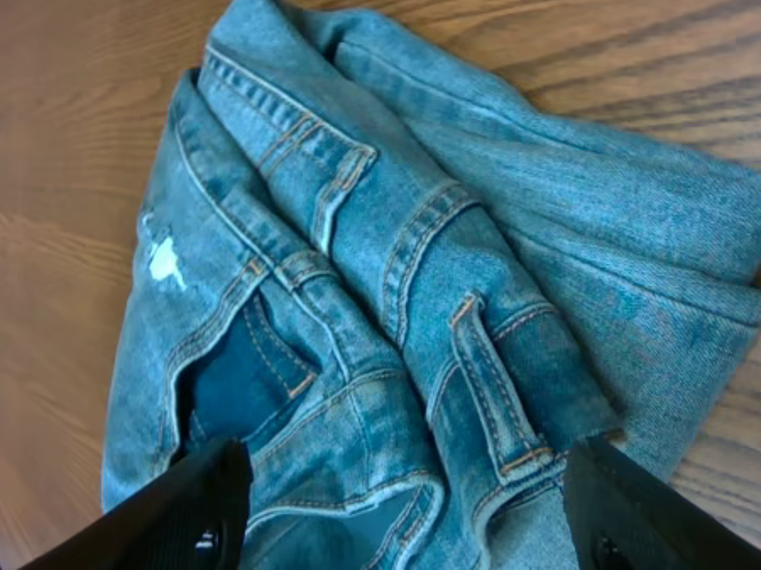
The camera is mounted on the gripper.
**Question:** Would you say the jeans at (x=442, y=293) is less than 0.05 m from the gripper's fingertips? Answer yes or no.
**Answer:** no

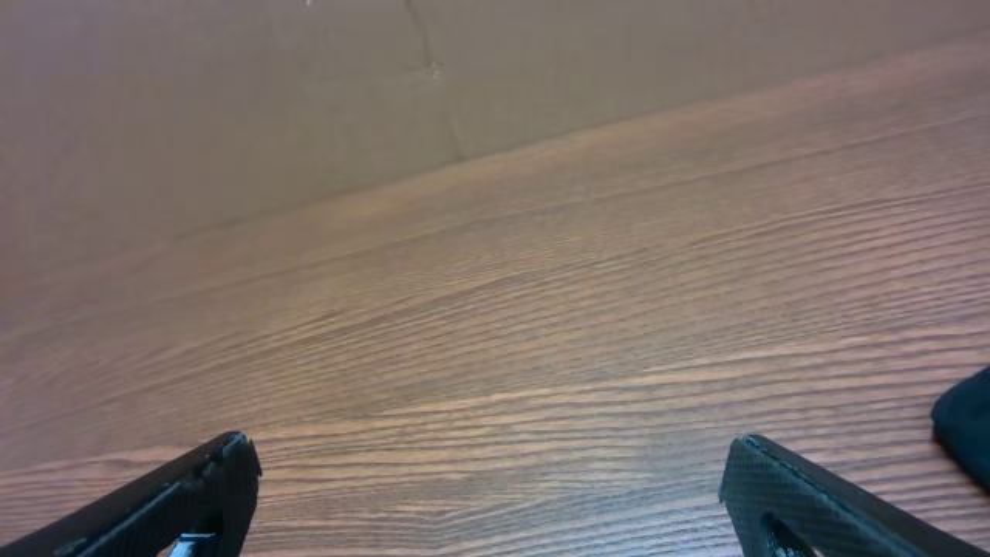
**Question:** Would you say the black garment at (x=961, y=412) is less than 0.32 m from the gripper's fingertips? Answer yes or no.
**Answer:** yes

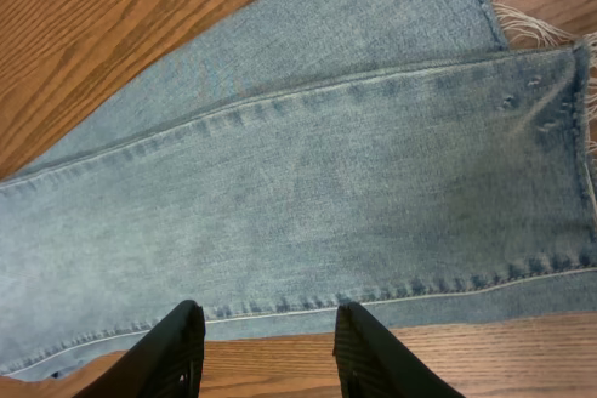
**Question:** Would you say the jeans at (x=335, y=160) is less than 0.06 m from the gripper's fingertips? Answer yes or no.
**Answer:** no

